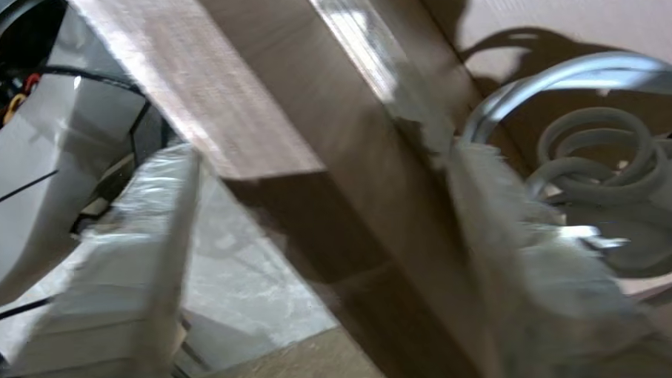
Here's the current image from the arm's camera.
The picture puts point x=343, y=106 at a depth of 14 cm.
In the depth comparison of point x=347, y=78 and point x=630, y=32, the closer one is point x=347, y=78.
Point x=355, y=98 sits 15 cm from the camera.
